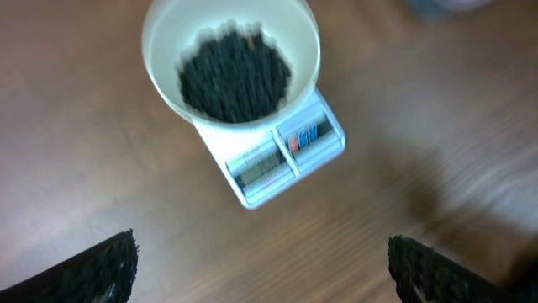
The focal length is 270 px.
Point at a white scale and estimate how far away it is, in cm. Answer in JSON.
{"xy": [266, 158], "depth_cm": 32.9}
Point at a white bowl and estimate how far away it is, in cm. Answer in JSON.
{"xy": [180, 19], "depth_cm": 28.6}
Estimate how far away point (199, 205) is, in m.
0.33
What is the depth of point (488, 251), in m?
0.35
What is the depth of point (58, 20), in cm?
35.8
